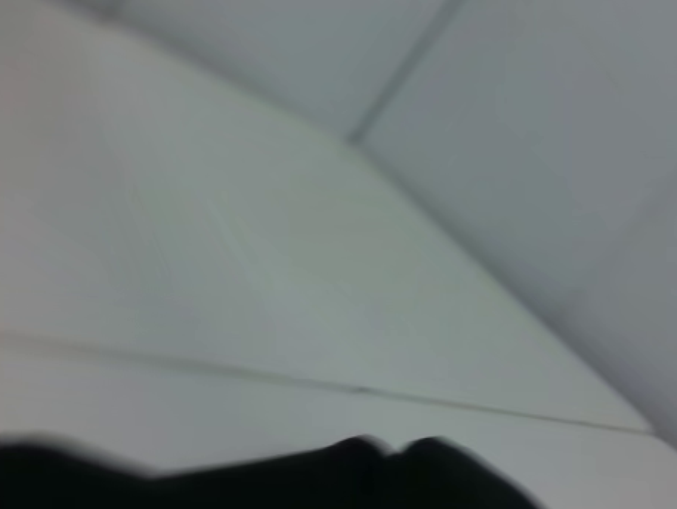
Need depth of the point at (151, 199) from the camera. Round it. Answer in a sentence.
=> From where the picture was taken, the point at (151, 199) is about 59 cm away.
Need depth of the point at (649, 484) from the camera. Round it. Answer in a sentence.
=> From where the picture was taken, the point at (649, 484) is about 75 cm away.
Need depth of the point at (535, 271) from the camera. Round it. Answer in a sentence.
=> From where the picture was taken, the point at (535, 271) is about 106 cm away.
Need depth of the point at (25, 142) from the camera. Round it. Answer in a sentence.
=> From where the picture was taken, the point at (25, 142) is about 54 cm away.
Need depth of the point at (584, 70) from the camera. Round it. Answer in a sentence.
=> From where the picture was taken, the point at (584, 70) is about 107 cm away.
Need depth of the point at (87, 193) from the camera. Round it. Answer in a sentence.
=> From where the picture was taken, the point at (87, 193) is about 53 cm away.
